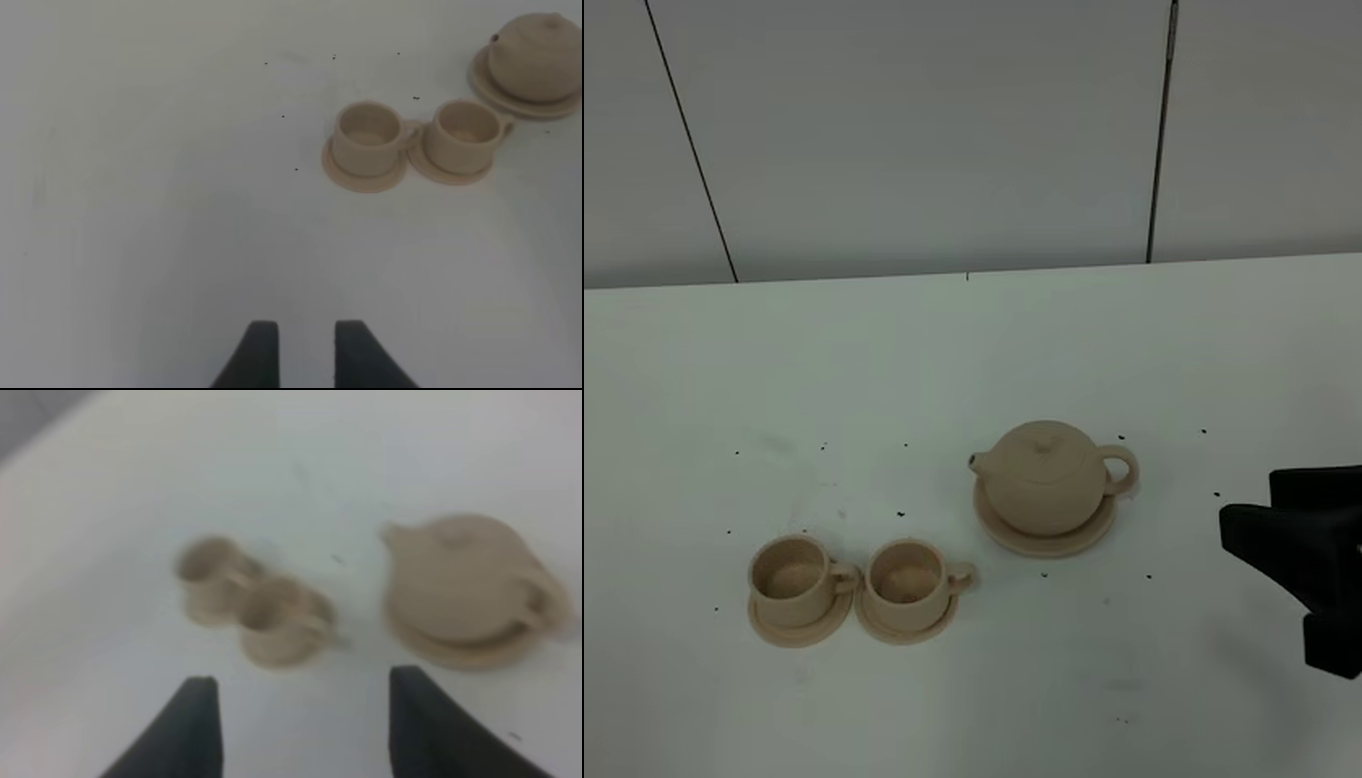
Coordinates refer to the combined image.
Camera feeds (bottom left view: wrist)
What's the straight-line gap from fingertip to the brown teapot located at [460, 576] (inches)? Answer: 9.8
